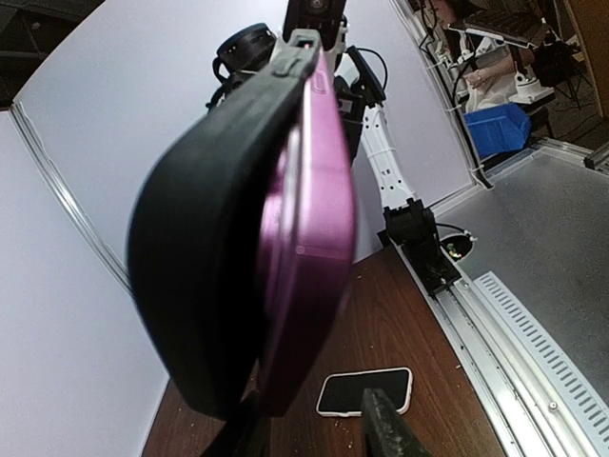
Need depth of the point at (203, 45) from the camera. 62.9cm
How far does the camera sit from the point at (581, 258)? 39.8cm
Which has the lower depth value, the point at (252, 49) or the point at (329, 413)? The point at (252, 49)
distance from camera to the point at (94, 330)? 67.4cm
